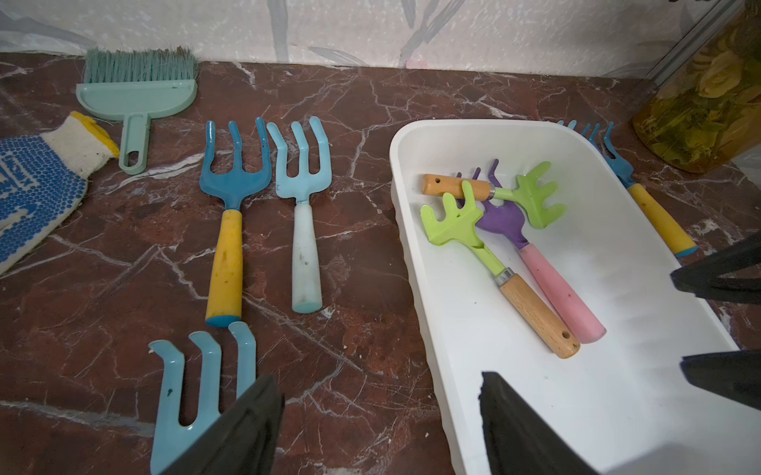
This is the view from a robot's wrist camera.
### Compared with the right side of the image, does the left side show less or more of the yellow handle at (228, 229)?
More.

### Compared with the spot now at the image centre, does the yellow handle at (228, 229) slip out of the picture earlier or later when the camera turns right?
Earlier.

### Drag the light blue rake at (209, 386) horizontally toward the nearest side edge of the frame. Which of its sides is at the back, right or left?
Right.

